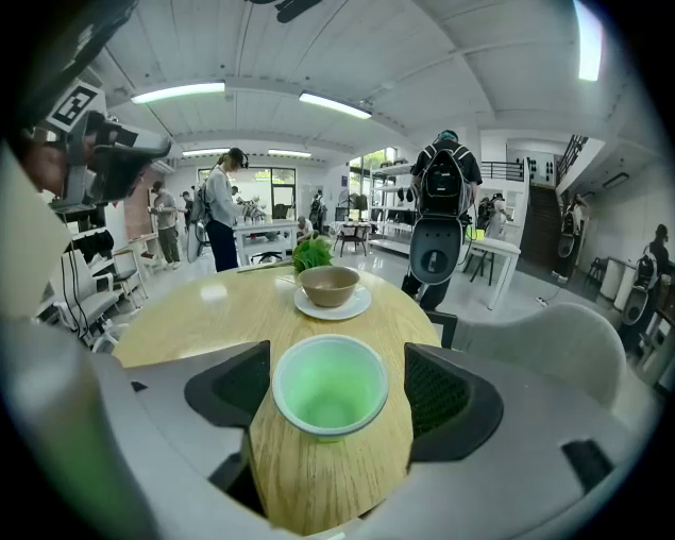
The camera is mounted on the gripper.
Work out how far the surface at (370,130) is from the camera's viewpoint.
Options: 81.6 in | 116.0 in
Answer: 116.0 in
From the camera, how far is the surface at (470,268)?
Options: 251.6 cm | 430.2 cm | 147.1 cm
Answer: 251.6 cm
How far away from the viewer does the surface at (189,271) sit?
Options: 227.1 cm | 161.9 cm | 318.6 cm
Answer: 227.1 cm
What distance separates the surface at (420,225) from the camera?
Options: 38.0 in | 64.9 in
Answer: 38.0 in
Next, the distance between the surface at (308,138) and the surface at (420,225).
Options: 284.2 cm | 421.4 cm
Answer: 421.4 cm
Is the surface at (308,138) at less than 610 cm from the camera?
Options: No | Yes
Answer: Yes
